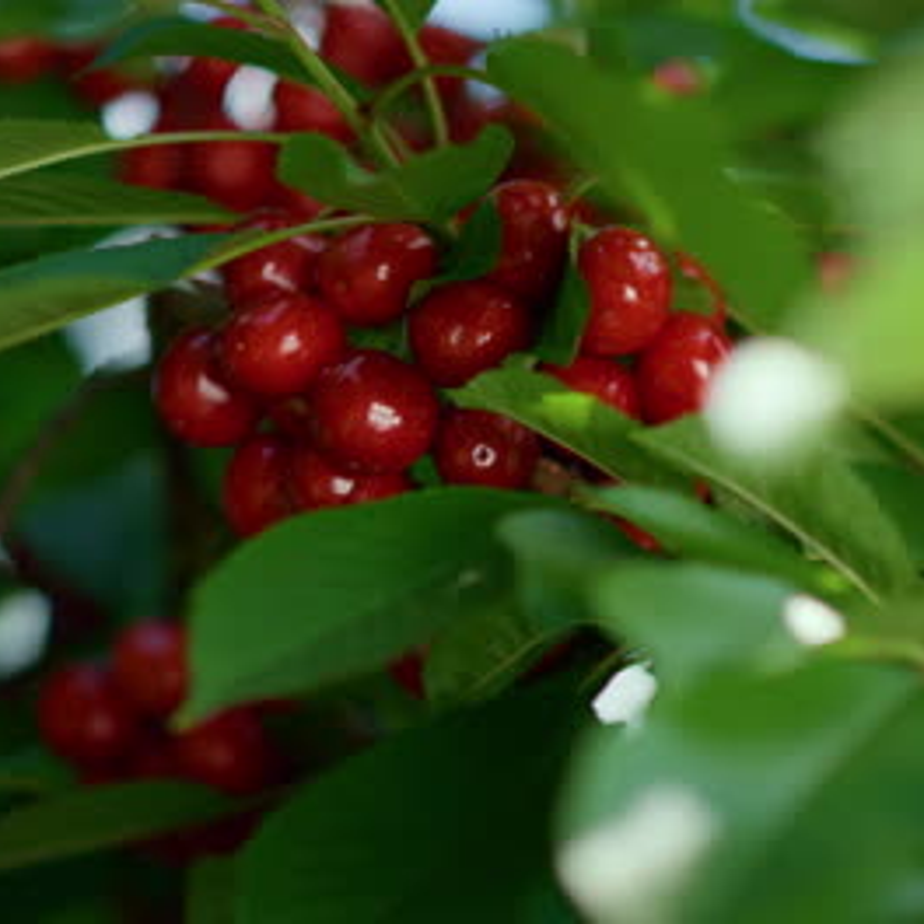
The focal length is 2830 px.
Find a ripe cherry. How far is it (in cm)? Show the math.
Location: (372, 414)
Endpoints: (309, 393), (432, 432)
Apparent span = √((432 − 309)² + (432 − 393)²) = 129 px
Actual span ≈ 2.2 cm
Distance = focal length × actual span ÷ apparent span = 2830 × 2.2 ÷ 129 = 48.3 cm
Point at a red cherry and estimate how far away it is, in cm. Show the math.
Location: (624, 292)
Endpoints: (621, 355), (624, 229)
Apparent span = √((624 − 621)² + (355 − 229)²) = 126 px
Actual span ≈ 2.1 cm
Distance = focal length × actual span ÷ apparent span = 2830 × 2.1 ÷ 126 = 47.2 cm
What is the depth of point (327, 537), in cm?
41.6
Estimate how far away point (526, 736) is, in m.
0.466
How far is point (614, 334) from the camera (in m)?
0.478
